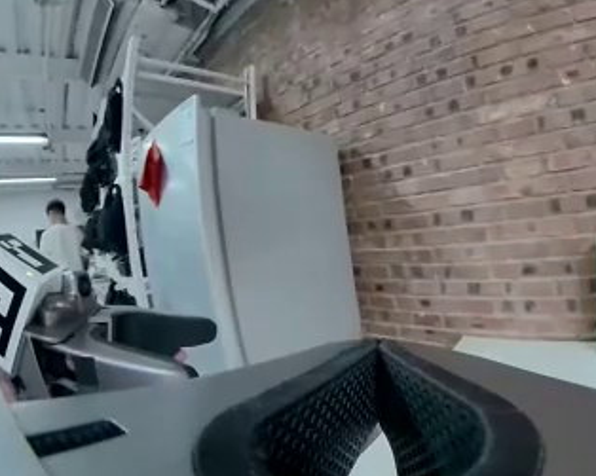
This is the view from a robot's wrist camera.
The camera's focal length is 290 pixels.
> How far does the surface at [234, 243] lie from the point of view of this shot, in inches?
28.6in
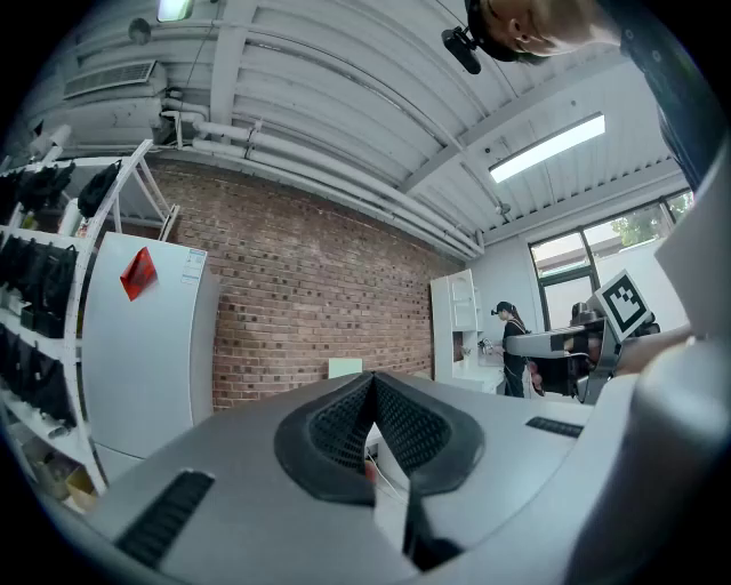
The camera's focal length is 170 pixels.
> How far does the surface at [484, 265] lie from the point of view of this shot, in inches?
107.3in
